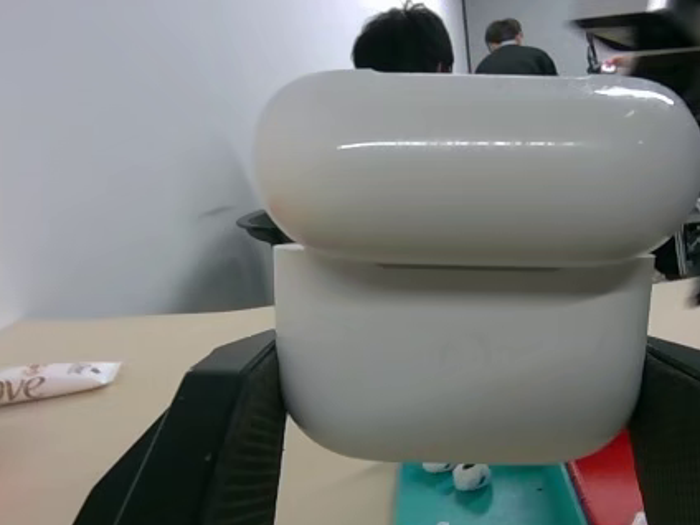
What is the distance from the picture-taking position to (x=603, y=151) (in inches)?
2.83

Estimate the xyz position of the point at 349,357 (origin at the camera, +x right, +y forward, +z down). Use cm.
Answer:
(0.0, 8.6, 1.3)

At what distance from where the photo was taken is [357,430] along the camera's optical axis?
0.087 m

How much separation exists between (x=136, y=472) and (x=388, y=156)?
0.043m

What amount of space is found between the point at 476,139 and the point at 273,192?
0.025 metres

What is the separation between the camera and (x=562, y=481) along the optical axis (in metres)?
0.289

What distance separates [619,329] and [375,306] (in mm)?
32

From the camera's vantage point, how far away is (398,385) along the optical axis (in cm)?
8.5

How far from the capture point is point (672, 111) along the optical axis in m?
0.075

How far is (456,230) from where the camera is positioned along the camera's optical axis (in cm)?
7.5

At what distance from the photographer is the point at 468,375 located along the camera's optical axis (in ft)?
0.273

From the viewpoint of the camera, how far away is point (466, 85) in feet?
0.256

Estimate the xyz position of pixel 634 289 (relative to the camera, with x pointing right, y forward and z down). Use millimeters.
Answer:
(37, 81, 3)

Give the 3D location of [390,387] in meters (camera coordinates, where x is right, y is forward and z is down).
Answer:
(0.005, 0.085, 0.017)

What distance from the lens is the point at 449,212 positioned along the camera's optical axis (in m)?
0.075
